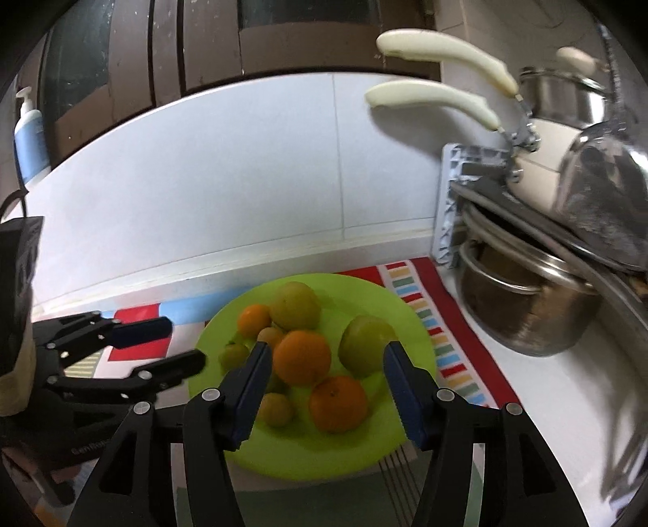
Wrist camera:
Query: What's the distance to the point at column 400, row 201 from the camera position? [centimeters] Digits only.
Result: 29.6
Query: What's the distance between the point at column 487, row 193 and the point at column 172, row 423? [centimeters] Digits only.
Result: 28.8
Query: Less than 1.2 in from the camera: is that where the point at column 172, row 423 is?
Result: nope
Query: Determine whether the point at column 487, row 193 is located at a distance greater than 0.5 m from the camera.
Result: nope
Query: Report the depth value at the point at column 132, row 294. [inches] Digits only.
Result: 10.4
